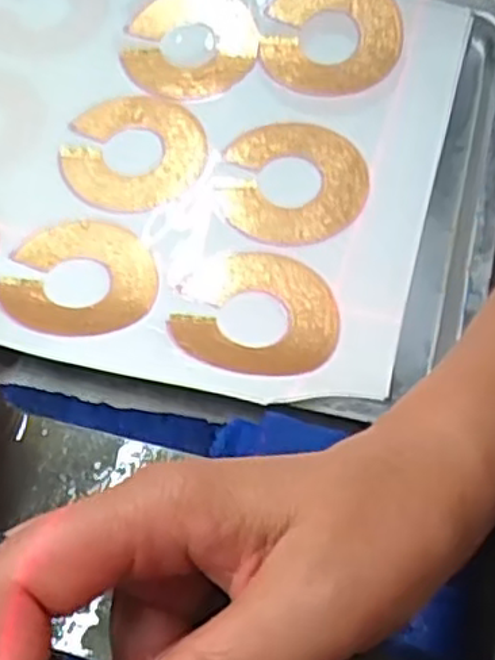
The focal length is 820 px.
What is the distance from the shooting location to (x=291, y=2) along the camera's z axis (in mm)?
518

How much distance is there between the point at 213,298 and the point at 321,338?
0.059 metres

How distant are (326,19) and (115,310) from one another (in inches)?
9.27

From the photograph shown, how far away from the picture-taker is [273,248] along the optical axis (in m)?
0.442

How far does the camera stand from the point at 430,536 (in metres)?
0.196

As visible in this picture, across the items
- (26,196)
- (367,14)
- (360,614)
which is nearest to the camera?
(360,614)

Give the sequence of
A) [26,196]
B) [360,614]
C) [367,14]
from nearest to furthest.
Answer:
[360,614] → [26,196] → [367,14]

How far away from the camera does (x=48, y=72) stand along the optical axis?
0.510 meters

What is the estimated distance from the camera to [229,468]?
0.198 m

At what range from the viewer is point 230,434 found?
0.353 m

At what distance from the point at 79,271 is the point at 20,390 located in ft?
0.245

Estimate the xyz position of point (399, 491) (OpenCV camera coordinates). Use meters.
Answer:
(0.036, 0.039, 0.200)

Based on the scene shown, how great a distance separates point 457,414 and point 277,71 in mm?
331

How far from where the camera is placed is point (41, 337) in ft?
1.275

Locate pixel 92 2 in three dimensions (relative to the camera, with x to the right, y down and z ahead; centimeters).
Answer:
(-10.1, -21.0, 52.9)

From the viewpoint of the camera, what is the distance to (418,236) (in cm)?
45.6

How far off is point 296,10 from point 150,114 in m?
0.115

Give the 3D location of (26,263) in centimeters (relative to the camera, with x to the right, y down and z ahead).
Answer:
(-12.1, -3.6, 43.5)

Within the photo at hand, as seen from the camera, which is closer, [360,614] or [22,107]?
[360,614]

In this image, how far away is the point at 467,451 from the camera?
218 millimetres

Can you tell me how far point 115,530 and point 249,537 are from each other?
0.031 m
